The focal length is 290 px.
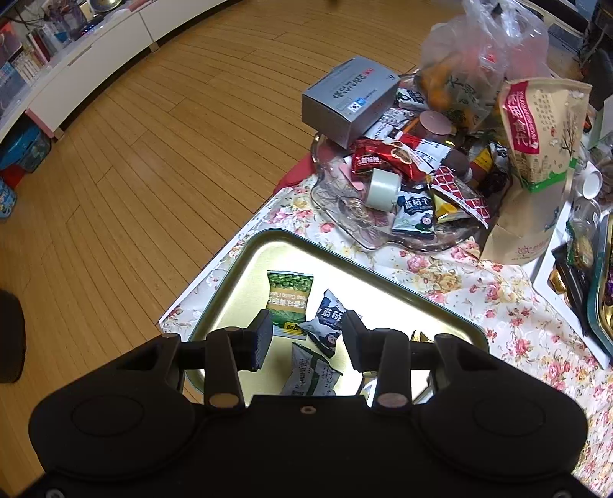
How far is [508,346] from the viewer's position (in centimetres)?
26.8

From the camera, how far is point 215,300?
0.30 metres

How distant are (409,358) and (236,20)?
1.71 m

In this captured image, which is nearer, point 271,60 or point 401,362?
point 401,362

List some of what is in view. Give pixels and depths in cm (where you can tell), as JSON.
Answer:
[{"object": "paper bag", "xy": [536, 153], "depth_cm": 18.8}, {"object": "tape roll", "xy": [383, 188], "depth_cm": 29.3}, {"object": "tray", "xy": [383, 284], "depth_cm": 29.7}, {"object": "green packet", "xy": [289, 295], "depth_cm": 30.2}, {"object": "glass dish", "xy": [337, 207]}, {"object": "grey box", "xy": [349, 100], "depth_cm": 29.6}]

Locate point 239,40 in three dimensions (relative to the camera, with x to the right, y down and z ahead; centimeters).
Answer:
(-32.3, -98.8, 104.8)

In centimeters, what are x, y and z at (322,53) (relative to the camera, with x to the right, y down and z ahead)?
(5.5, -78.9, 95.1)

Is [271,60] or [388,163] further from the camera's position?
[271,60]

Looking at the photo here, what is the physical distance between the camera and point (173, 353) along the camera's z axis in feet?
0.26

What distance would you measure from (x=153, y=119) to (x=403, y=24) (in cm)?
125.5

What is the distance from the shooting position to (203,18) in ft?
3.94

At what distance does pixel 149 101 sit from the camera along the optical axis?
0.95m

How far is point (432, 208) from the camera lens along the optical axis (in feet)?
0.99

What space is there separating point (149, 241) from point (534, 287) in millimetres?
852

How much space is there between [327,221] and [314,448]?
0.29 m

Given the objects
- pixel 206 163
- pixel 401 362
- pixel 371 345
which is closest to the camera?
pixel 401 362

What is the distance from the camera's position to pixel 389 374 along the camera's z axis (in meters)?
0.07

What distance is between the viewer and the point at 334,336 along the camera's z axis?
0.905 ft
